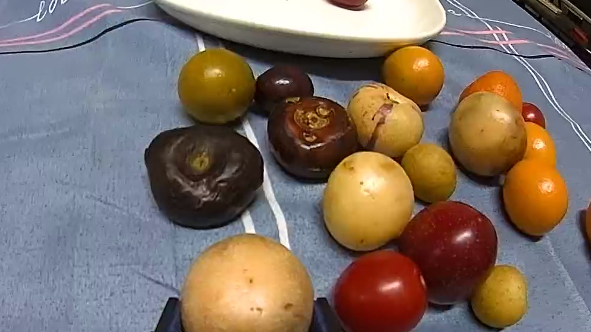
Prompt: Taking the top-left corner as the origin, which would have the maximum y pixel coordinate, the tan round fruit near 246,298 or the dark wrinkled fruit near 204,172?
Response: The tan round fruit.

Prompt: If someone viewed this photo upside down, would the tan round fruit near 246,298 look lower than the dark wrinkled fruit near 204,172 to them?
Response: No.

